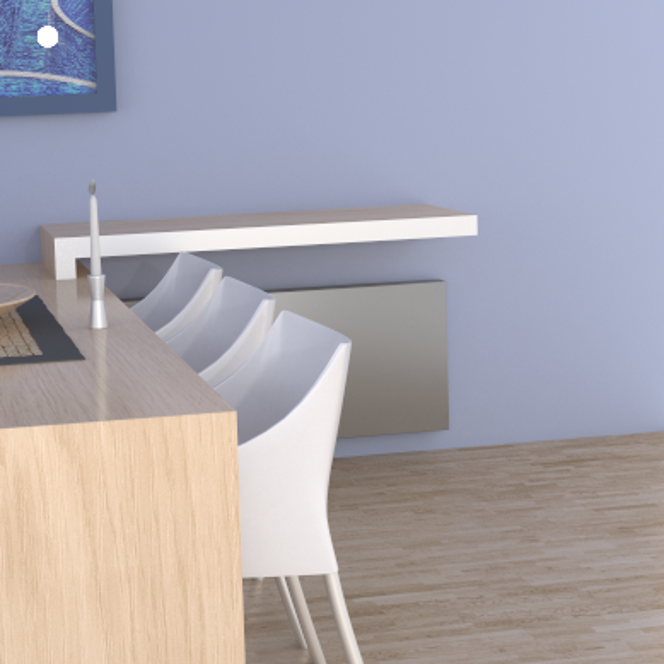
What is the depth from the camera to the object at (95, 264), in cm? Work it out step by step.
Edge pixels: (94, 184), (94, 330)
True size across the line of sight ≈ 33.8 cm
Apparent size = 330 - 184 = 146 px
Focal length ≈ 1510 px
Distance = focal length * true size / apparent size = 1510 * 33.8 / 146 = 349.6 cm
